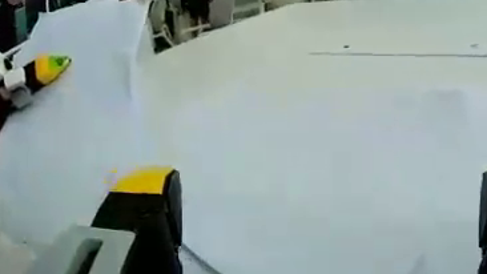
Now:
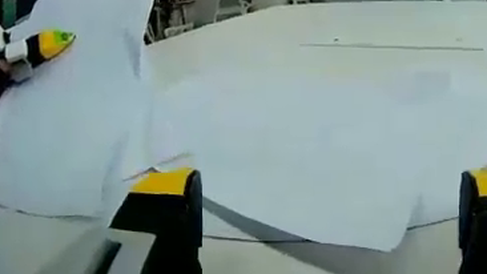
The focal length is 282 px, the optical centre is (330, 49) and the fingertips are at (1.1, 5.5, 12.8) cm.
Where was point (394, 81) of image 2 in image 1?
[402, 99]
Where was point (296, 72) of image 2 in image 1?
[296, 88]
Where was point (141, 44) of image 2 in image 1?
[132, 65]
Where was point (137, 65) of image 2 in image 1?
[129, 89]
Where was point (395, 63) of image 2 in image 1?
[405, 74]
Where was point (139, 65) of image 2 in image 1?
[130, 89]
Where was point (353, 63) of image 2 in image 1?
[359, 75]
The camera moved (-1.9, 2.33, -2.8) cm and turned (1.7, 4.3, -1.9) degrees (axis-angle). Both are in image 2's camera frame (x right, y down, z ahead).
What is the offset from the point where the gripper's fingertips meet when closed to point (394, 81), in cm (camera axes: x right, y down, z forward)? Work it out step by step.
Match in image 1: (402, 99)
Lens distortion: small
Corrected for the turn = (402, 99) rotated by (-1.7, -4.3, 1.9) degrees = (378, 109)
Disparity in y = 109 - 81 = 28 px
Pixels from centre = 109 - 49 = 60 px
Depth = (focal length * move down - pixels from centre * move ahead) / disparity = (282 * 2.33 - 60 * (-2.8)) / 28 = (657.06 - (-168)) / 28 = 825.06 / 28 = 29.5 cm
Right of the camera = (x - centre x) * depth / focal length = (394 - 330) * 29.5 / 282 = 6.7 cm
Down from the camera = (y - centre y) * depth / focal length = (81 - 49) * 29.5 / 282 = 3.3 cm
From the fingertips = (right, down, depth) - fingertips = (6.7, 3.3, 29.5) - (1.1, 5.5, 12.8) = (5.6, -2.2, 16.7) cm
Between the fingers? no
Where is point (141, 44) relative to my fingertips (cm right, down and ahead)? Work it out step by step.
Match in image 1: (132, 65)
Lens distortion: too large to triangulate
Depth ~ 25.0 cm
Right of the camera ~ -20.0 cm
Down from the camera ~ -0.5 cm
From the fingertips = (right, down, depth) - fingertips = (-20.0, -0.5, 25.0) - (1.1, 5.5, 12.8) = (-21.1, -6.0, 12.2) cm
Between the fingers? no
